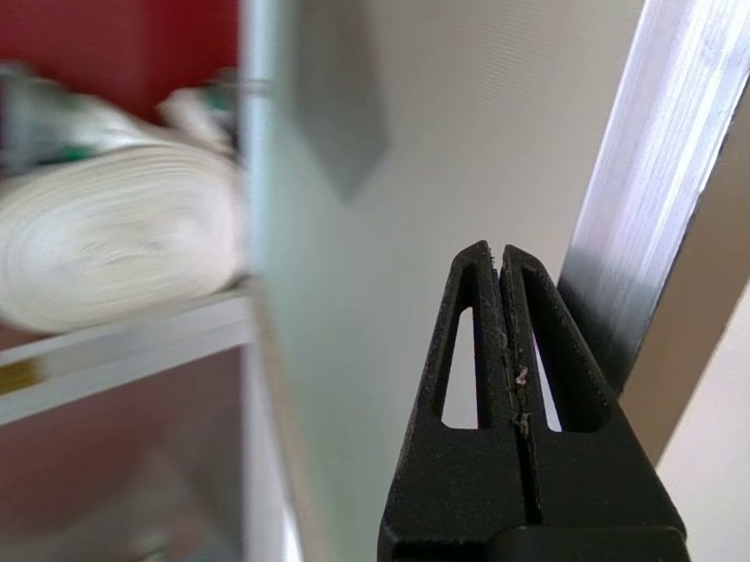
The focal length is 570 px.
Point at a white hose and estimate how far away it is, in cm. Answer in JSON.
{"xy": [97, 238], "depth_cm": 61.6}
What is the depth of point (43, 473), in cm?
64.2
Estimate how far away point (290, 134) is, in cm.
60.6
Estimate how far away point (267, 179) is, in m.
0.670
